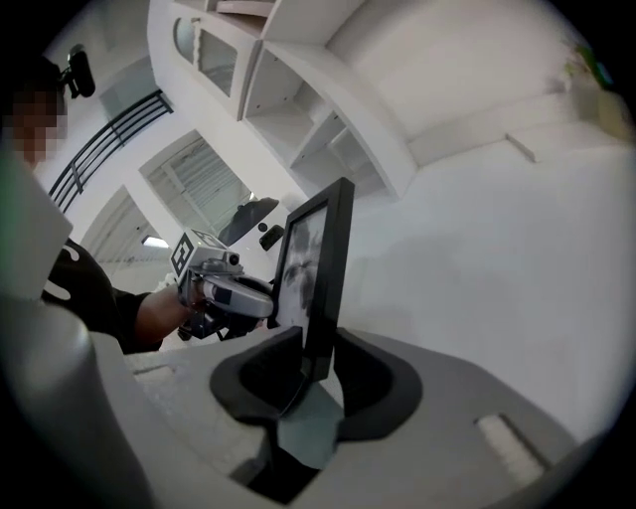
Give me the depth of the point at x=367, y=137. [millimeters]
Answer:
From the viewpoint of this photo, the point at x=367, y=137 is 267 millimeters away.
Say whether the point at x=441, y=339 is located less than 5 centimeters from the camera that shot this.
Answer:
no
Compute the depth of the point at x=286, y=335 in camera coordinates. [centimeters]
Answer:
The point at x=286, y=335 lies at roughly 9.4 centimeters from the camera.
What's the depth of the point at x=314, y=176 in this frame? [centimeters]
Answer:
Along the camera's viewing axis, the point at x=314, y=176 is 51.6 centimeters out.
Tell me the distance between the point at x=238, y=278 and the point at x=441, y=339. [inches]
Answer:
The distance from the point at x=238, y=278 to the point at x=441, y=339 is 10.2 inches.
